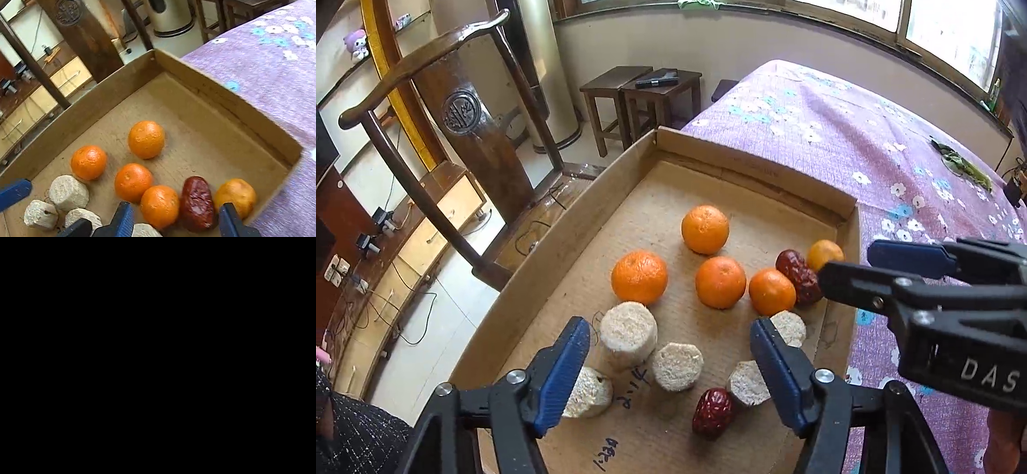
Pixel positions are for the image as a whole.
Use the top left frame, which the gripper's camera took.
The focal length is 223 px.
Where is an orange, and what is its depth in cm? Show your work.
Pixel: (159, 207)
Edges: (159, 184), (159, 229)
Size in pixels = 229 - 184 = 45 px
Actual size ≈ 3.6 cm
Distance from the camera = focal length * actual size / size in pixels = 223 * 3.6 / 45 = 17.8 cm
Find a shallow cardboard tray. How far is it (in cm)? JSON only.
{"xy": [251, 113], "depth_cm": 18.4}
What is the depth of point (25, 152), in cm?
22.2
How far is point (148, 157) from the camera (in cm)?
20.7
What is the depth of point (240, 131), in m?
0.213
